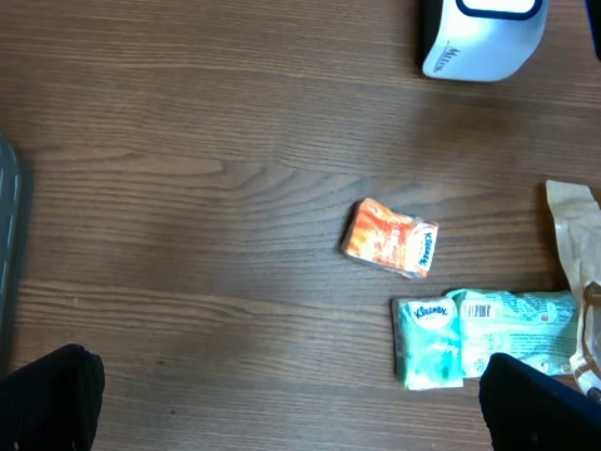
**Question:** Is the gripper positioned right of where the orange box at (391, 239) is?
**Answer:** no

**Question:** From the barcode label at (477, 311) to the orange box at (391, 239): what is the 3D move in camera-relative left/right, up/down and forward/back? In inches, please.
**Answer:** left by 3.1 in, up by 2.5 in, back by 0.2 in

